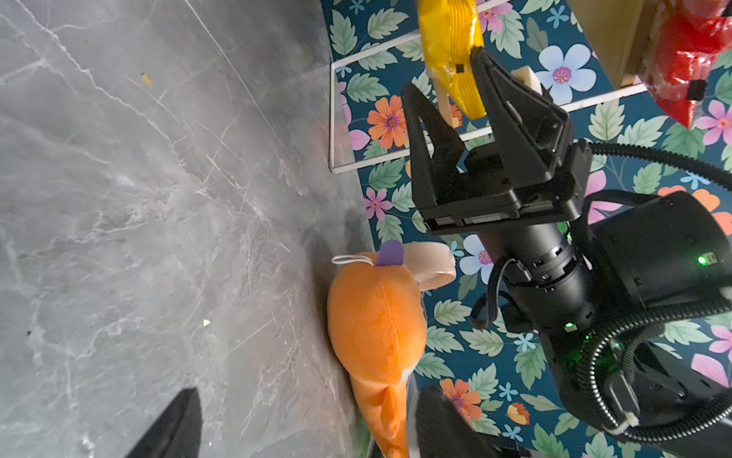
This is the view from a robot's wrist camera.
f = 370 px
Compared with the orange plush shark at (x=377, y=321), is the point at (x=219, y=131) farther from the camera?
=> no
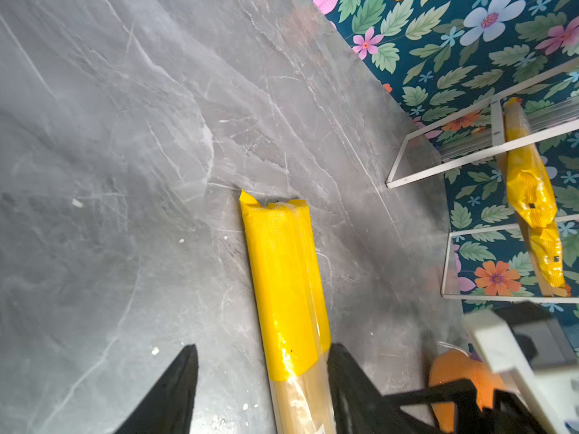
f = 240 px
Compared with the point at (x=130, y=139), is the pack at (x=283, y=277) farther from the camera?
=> yes
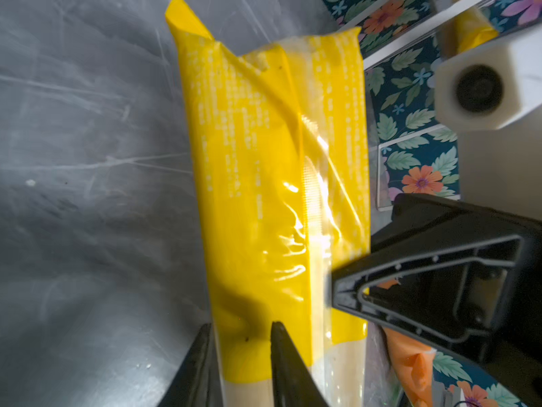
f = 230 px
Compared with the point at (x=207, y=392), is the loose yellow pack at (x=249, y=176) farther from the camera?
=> yes
